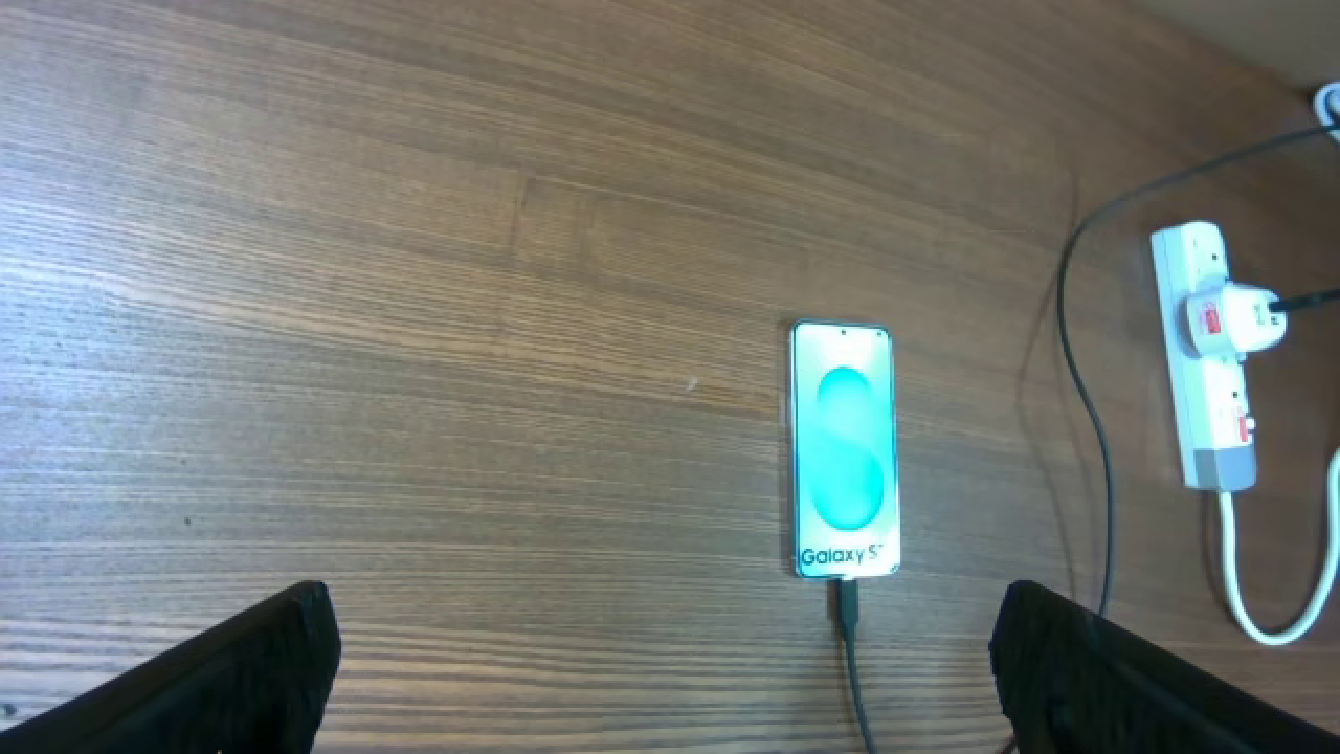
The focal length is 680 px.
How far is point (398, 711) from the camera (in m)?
0.297
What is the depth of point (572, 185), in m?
0.358
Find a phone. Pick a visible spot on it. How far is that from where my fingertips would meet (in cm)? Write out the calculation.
Where the fingertips would meet: pixel (664, 618), depth ≈ 9.5 cm
Phone: pixel (844, 430), depth ≈ 39.3 cm
Ahead = object depth - fingertip depth = 39.3 - 9.5 = 29.8 cm
Right of the fingertips ≈ 10.1 cm
Down from the fingertips ≈ -0.4 cm
Total distance = √(ahead² + right² + down²) = √(29.8² + 10.1² + (-0.4)²) = 31.5 cm
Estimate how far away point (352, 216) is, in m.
0.315
